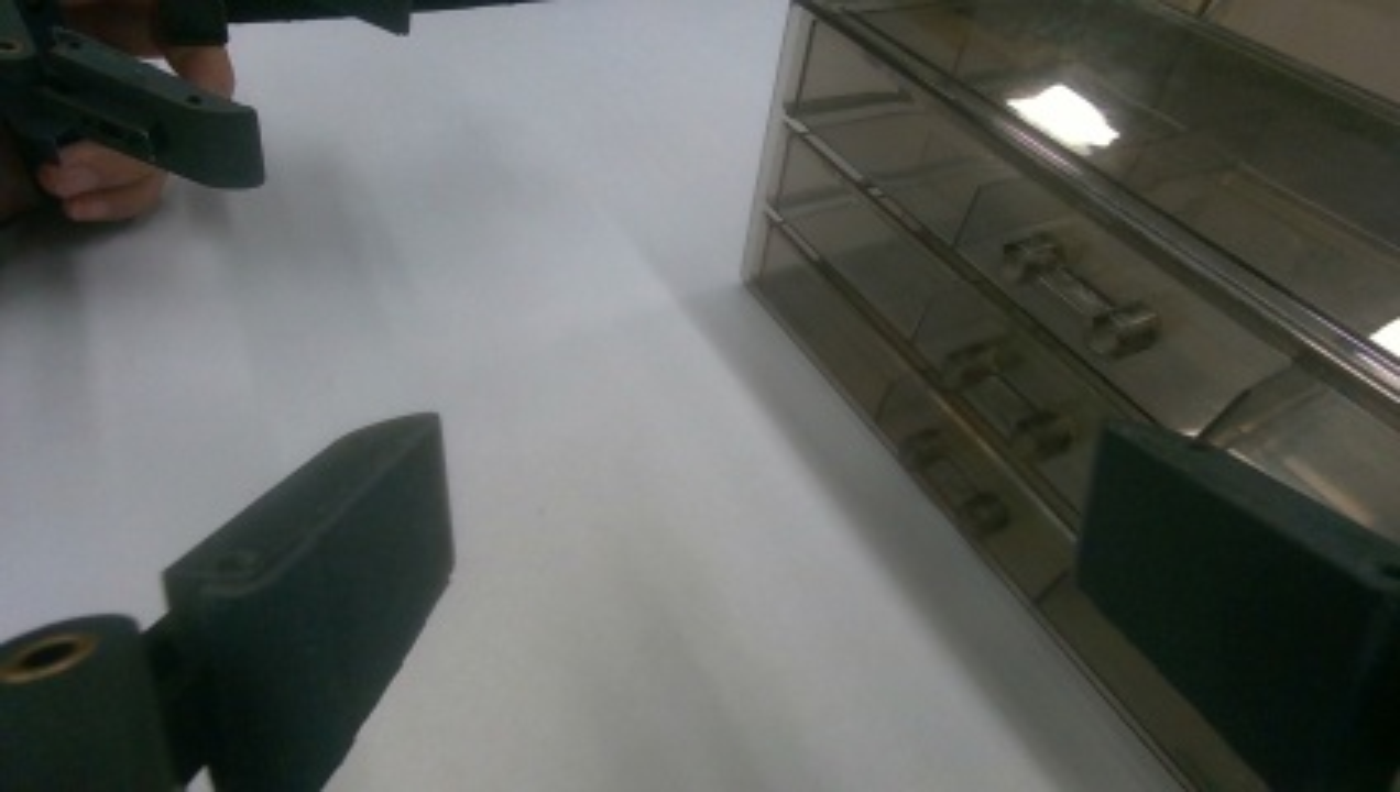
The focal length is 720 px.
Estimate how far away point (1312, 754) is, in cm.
6.2
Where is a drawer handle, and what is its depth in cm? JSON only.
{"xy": [1120, 325], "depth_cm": 14.2}
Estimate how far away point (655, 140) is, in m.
0.344
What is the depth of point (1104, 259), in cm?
14.8
